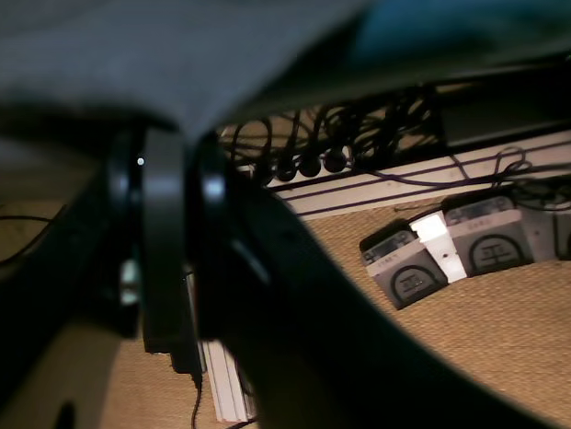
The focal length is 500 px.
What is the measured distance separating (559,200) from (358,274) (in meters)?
0.317

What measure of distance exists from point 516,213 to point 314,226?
0.305 metres

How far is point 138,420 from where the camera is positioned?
108.6 centimetres

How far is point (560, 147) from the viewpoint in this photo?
31.12 inches

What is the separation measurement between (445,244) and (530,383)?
25.3 cm

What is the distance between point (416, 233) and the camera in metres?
0.883

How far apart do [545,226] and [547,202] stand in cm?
3.9

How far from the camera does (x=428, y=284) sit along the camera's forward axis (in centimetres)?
89.7

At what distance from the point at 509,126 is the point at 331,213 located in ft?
0.943

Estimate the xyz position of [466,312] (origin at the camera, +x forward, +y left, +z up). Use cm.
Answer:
(91.3, -28.5, -15.7)

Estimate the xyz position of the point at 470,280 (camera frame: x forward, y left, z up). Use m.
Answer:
(0.906, -0.289, -0.104)

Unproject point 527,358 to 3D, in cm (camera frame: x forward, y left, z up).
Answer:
(90.1, -36.8, -22.3)

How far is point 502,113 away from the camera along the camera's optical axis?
0.800 m

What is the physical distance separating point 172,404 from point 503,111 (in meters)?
0.822

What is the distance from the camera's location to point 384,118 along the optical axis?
0.850 m

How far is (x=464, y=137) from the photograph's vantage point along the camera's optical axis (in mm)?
813

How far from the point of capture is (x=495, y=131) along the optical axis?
0.805 meters

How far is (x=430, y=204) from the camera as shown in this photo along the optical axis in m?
0.888
